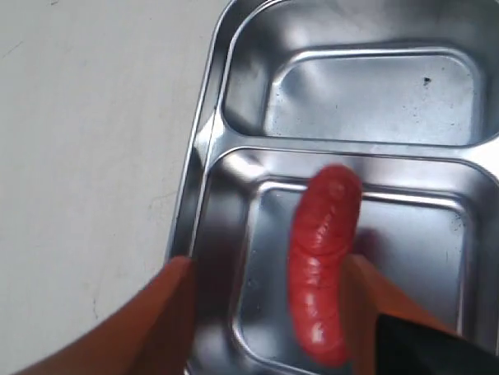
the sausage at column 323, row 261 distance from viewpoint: 174 mm
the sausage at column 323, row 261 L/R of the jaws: right
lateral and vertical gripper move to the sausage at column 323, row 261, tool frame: right 24 mm and down 22 mm
